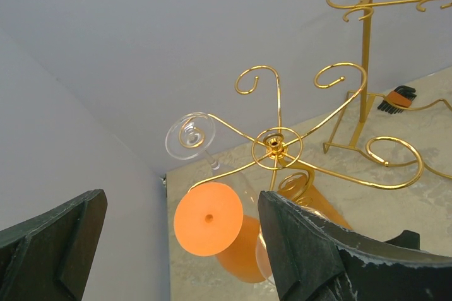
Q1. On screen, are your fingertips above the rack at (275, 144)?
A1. no

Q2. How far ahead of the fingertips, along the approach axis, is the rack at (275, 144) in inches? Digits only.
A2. 5.0

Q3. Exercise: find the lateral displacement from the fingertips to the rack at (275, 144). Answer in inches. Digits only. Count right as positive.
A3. +3.9

